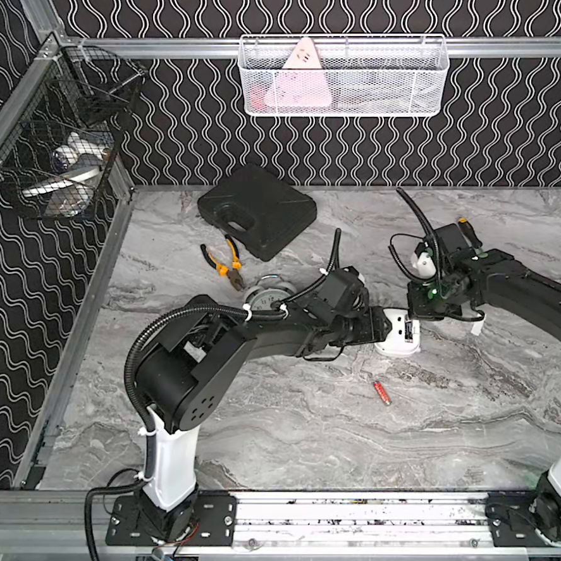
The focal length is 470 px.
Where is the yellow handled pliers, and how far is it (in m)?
(233, 274), 1.055 m
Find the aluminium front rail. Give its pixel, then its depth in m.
(269, 524), 0.770 m
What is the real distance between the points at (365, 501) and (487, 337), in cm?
40.2
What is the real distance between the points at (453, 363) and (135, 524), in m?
0.622
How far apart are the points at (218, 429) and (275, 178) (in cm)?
63.1
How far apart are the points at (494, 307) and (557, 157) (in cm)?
70.0
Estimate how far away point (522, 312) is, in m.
0.612
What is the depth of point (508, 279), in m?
0.638
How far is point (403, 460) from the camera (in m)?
0.823
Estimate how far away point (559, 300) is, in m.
0.563
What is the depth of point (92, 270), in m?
1.121
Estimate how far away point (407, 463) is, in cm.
82.1
